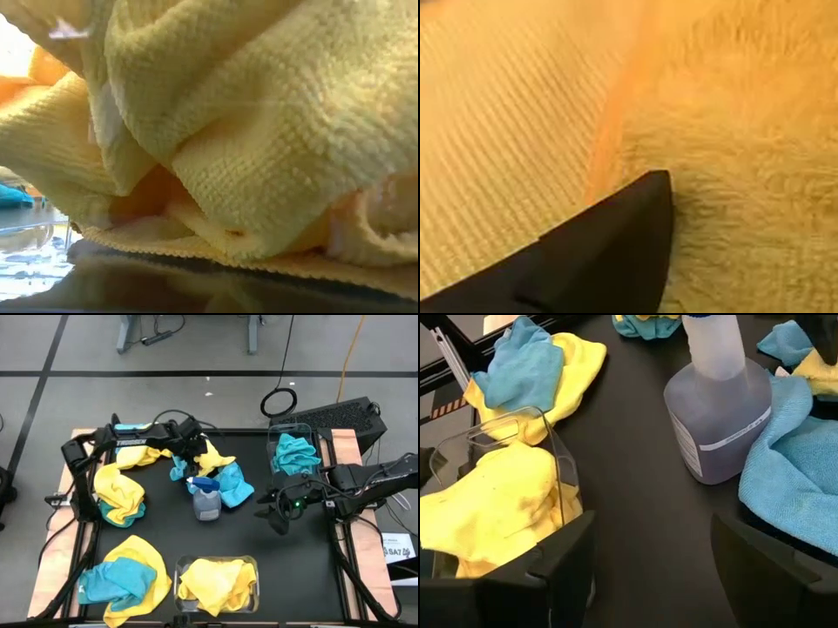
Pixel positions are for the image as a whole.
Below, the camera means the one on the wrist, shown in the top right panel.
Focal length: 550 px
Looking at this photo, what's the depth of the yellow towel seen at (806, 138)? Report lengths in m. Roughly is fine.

About 0.10 m.

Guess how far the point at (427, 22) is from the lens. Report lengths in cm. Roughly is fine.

About 15 cm.

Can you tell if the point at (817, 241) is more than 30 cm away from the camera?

Nope.

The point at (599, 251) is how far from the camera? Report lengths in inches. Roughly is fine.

About 3 in.

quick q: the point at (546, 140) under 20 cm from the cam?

Yep.

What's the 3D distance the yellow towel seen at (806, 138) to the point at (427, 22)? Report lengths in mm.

About 100 mm.

